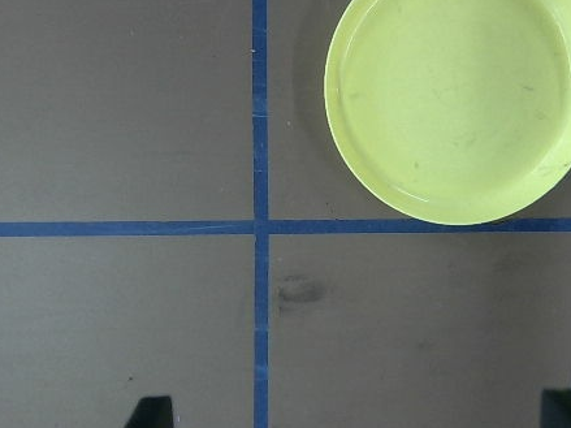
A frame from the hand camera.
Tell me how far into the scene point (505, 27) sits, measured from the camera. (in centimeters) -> 39.5 centimeters
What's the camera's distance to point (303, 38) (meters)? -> 0.397 meters
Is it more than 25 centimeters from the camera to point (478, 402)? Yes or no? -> yes
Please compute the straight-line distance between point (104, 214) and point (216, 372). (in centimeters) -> 13.8 centimeters
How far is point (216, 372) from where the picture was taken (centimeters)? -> 44.2 centimeters
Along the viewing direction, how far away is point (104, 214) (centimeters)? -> 41.8 centimeters
